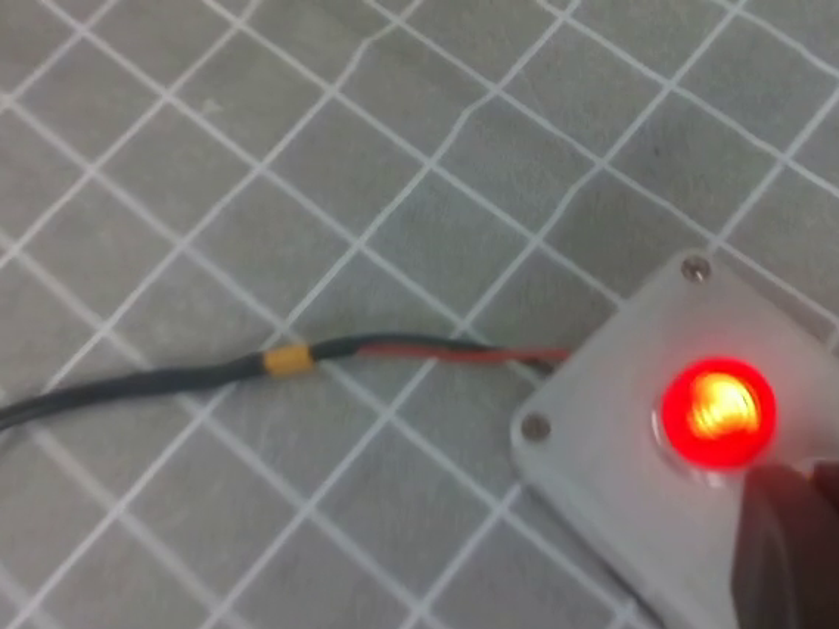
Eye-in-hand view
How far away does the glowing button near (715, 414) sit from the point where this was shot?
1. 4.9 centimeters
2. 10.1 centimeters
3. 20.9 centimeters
3. 20.9 centimeters
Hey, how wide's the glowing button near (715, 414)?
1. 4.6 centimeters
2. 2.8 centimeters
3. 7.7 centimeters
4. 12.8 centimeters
2. 2.8 centimeters
